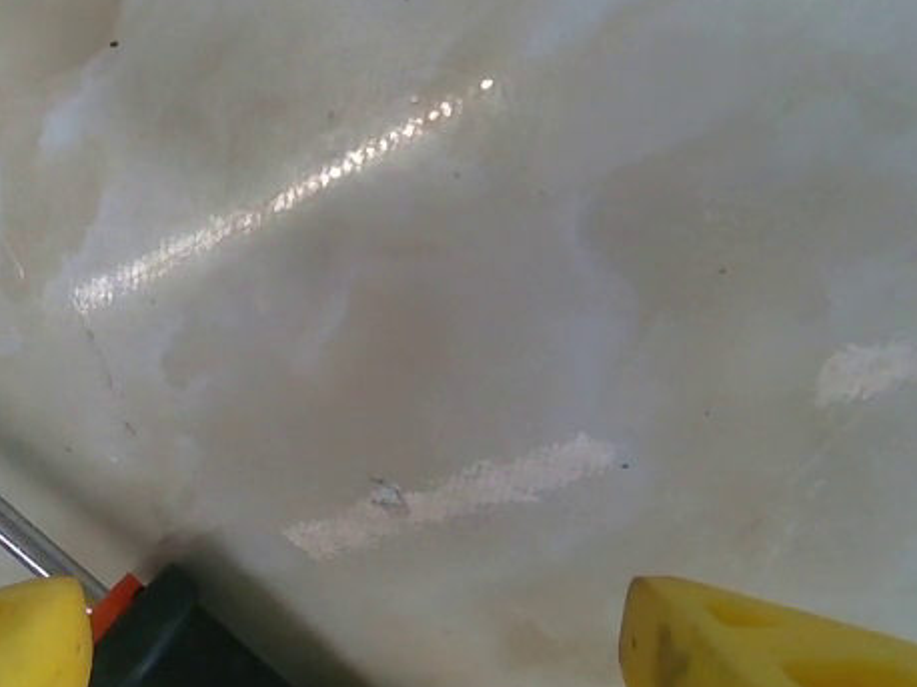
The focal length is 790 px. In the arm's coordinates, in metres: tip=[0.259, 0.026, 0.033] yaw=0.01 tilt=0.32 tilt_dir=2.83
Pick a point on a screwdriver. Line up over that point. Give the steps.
Screwdriver: at (209, 681)
Going straight down, the gripper lands at: (405, 502)
Error right in the picture ≈ -0.026 m
Error up in the picture ≈ -0.027 m
Picture right, in the arm's axes = (cos(yaw), sin(yaw)) = (cos(0.01), sin(0.01)) = (1.000, 0.010)
Picture up, in the arm's axes = (-sin(yaw), cos(yaw)) = (-0.010, 1.000)
Move = error right * picture right + error up * picture up = -0.026 * (1.000, 0.010) + (-0.027) * (-0.010, 1.000) = (-0.026, -0.027) m
Target = tip + move = (0.259, 0.026) + (-0.026, -0.027) = (0.233, -0.001) m
Distance to move = sqrt((-0.026)^2 + (-0.027)^2) = 0.037 m
Already lined up (within 0.02 m)? 0.037 >= 0.02, so no
